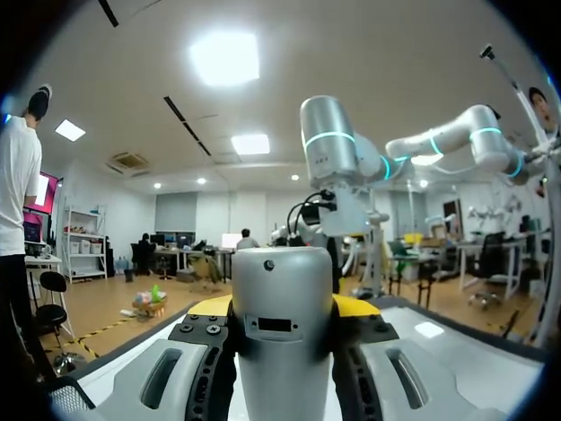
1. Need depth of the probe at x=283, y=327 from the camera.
67 millimeters
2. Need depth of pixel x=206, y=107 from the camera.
2078 millimeters
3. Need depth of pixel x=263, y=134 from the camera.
2865 millimeters
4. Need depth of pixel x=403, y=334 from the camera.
255 millimeters
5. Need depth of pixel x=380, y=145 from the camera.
2995 millimeters
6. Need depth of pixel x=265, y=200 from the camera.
4797 millimeters
